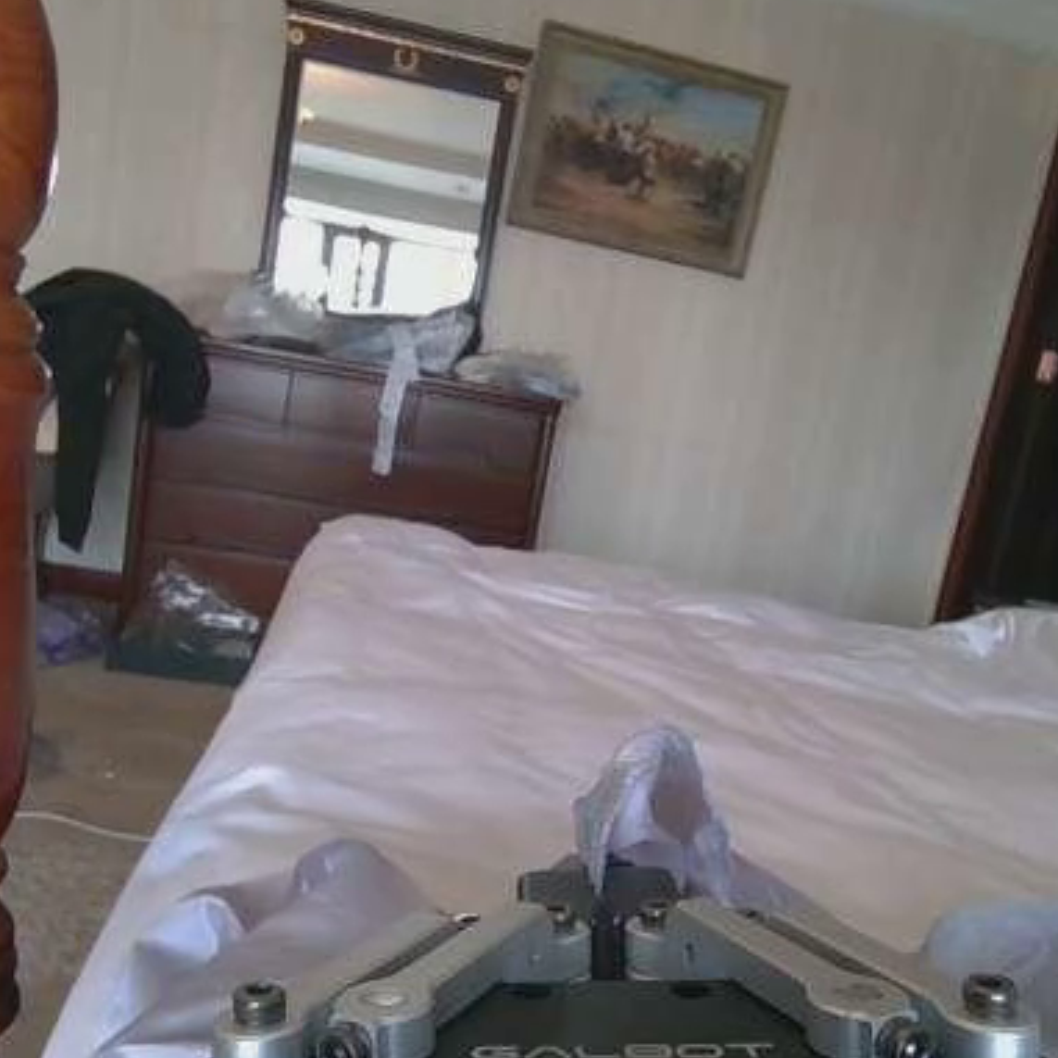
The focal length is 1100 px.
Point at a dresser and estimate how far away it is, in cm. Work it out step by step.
Location: (231, 495)
Edge pixels: (138, 464), (537, 521)
Apparent size = sqrt((537 - 138)**2 + (521 - 464)**2) = 403 px
Physical size ~ 115.0 cm
Depth = focal length * physical size / apparent size = 1100 * 115.0 / 403 = 313.9 cm
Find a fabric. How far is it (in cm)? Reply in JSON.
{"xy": [442, 690], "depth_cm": 86.0}
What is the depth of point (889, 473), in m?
3.880
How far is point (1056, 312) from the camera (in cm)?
367.7
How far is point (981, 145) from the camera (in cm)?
365.6
